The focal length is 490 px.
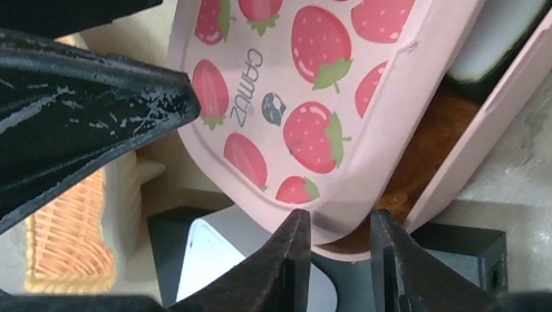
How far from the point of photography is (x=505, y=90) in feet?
0.379

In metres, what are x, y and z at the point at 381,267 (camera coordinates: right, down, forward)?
(0.025, 0.026, 0.110)

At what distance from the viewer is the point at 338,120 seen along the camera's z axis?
0.465 ft

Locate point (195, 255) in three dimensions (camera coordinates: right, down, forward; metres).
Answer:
(-0.035, 0.044, 0.222)

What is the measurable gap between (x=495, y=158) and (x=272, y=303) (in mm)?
117

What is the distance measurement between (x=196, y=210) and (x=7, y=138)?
0.170 meters

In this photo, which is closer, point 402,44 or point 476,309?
point 476,309

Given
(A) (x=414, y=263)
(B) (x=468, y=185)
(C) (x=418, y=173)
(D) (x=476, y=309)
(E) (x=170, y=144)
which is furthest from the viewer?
(E) (x=170, y=144)

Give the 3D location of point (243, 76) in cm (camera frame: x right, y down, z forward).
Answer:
(-1.0, -2.7, 16.5)

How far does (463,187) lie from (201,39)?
0.359ft

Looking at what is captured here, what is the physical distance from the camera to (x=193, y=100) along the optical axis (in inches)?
5.49

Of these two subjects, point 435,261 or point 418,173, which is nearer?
point 435,261

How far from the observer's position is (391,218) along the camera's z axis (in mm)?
130

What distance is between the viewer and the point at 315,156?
152 mm

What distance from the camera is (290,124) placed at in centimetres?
15.6

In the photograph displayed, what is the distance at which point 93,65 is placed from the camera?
0.123 meters

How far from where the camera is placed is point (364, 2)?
12.7cm

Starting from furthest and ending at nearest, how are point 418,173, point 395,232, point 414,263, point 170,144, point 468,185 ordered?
1. point 170,144
2. point 468,185
3. point 418,173
4. point 395,232
5. point 414,263

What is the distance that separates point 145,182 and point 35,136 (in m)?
0.210

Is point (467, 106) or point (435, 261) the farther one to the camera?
point (467, 106)

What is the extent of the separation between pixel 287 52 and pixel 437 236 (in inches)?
3.31

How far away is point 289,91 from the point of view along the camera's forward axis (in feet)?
0.501

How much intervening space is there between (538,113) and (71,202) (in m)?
0.282
